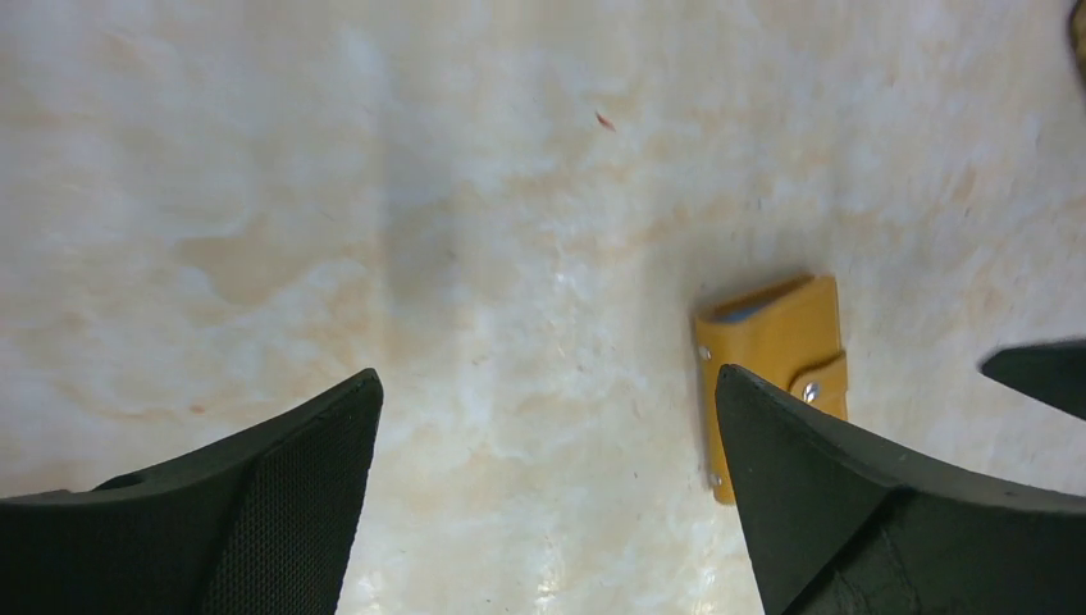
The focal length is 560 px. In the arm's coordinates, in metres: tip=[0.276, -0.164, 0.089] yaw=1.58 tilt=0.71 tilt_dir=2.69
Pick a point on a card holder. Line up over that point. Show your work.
Card holder: at (771, 332)
Spot straight below the gripper: (481, 311)
Gap right in the picture: about 0.125 m
Gap up in the picture: about -0.015 m
Picture right, in the arm's axes = (cos(yaw), sin(yaw)) = (cos(1.58), sin(1.58)) = (-0.009, 1.000)
Picture up, in the arm's axes = (-sin(yaw), cos(yaw)) = (-1.000, -0.009)
Move = gap right * picture right + gap up * picture up = 0.125 * (-0.009, 1.000) + (-0.015) * (-1.000, -0.009) = (0.014, 0.125) m
New position = tip + move = (0.276, -0.164) + (0.014, 0.125) = (0.290, -0.039) m
Length of the move = sqrt(0.014^2 + 0.125^2) = 0.126 m
Lined up before the move (within 0.02 m)? 0.126 >= 0.02, so no
